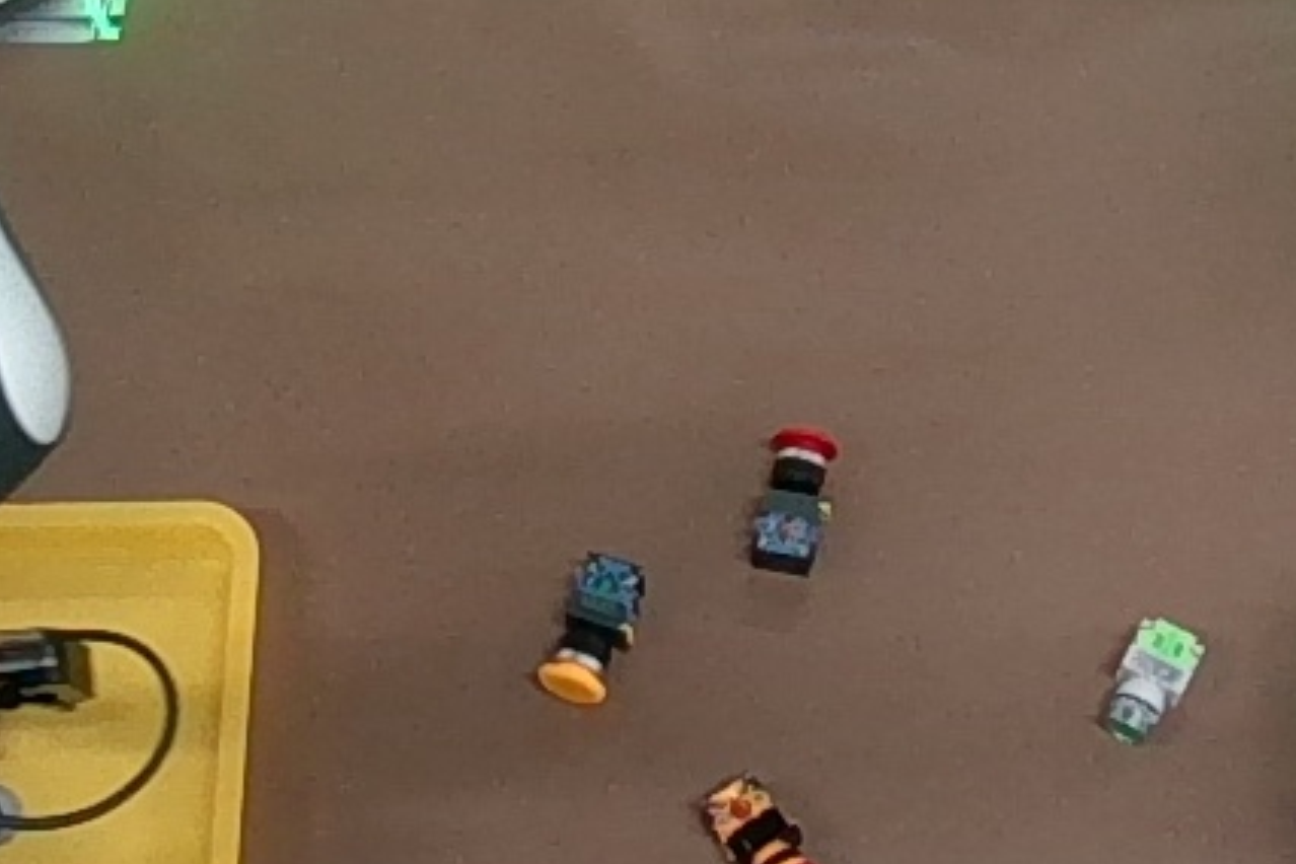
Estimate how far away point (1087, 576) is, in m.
1.136
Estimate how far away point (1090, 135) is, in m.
1.230
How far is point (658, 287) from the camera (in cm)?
119.6
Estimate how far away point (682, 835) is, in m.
1.085
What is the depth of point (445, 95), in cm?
124.0
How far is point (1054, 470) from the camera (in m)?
1.156
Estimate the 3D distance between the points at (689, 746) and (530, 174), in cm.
38.2
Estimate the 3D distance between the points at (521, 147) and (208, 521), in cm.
30.9
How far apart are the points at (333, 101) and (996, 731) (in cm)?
57.4
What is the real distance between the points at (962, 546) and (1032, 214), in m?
0.225
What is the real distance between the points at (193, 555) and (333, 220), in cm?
23.0
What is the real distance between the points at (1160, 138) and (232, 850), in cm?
70.4
